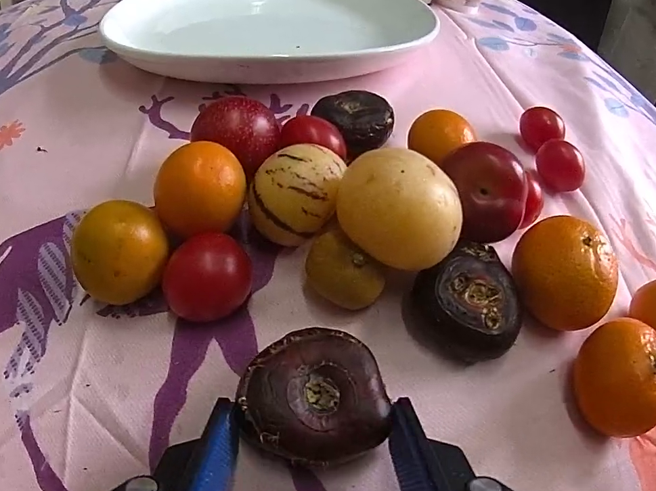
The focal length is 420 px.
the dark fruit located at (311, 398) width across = 4.1 cm
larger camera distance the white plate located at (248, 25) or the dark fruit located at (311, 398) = the white plate
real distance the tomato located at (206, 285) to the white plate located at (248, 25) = 26.3 cm
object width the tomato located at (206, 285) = 3.0 cm
